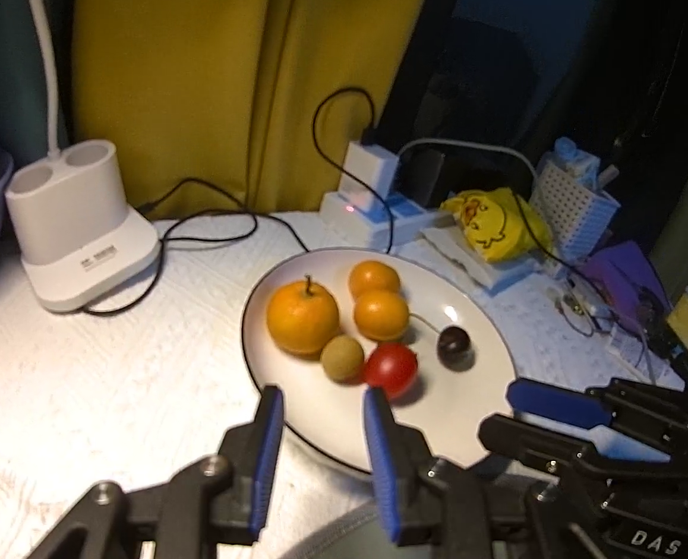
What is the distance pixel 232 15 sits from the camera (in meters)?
0.190

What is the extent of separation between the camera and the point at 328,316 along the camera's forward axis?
0.665ft

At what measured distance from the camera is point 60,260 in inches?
7.92

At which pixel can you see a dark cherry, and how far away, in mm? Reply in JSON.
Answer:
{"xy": [455, 347], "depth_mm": 228}

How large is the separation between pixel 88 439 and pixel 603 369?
0.426 meters

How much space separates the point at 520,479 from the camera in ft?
0.603

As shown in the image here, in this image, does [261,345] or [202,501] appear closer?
[202,501]

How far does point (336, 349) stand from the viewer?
20.1 cm

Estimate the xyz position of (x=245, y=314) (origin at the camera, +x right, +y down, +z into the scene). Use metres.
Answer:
(-0.054, 0.019, 0.193)

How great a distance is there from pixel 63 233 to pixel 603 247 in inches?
25.65

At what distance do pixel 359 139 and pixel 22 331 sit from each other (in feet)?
1.033

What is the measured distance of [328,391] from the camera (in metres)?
0.200

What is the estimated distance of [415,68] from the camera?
354 mm

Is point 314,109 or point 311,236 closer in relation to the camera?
point 314,109

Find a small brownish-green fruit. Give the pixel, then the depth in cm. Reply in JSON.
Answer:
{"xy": [342, 359], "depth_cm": 19.8}

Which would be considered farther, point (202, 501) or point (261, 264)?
point (261, 264)

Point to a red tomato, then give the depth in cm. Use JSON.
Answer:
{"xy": [389, 370], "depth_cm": 19.4}

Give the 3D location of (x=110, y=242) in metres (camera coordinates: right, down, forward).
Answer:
(-0.168, -0.030, 0.225)

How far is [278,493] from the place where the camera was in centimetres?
15.0

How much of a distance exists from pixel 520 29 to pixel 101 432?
65.1 centimetres
